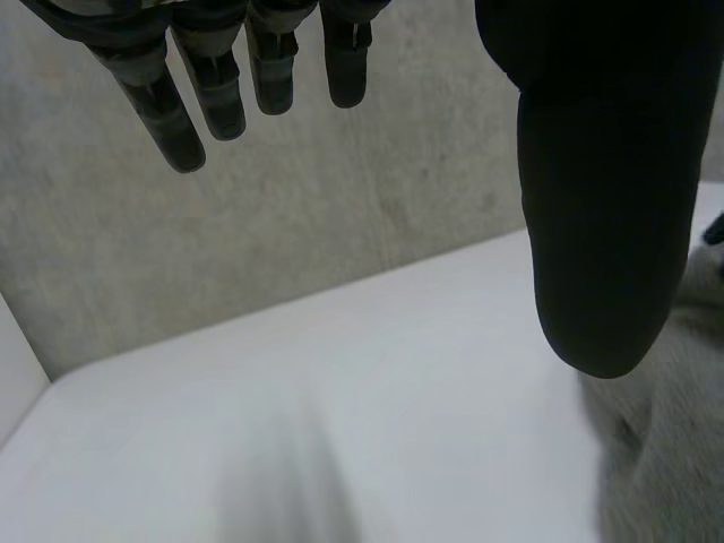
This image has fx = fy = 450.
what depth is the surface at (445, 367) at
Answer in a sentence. The surface at (445, 367) appears at a camera distance of 478 mm.
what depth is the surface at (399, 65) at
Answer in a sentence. The surface at (399, 65) appears at a camera distance of 690 mm.
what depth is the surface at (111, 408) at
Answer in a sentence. The surface at (111, 408) appears at a camera distance of 554 mm.
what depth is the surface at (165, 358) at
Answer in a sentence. The surface at (165, 358) appears at a camera distance of 658 mm.
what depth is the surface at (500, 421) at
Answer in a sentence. The surface at (500, 421) appears at a camera distance of 386 mm.
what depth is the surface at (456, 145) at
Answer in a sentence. The surface at (456, 145) appears at a camera distance of 753 mm.
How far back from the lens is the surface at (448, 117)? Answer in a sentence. From the viewpoint of this photo, the surface at (448, 117) is 735 mm away.
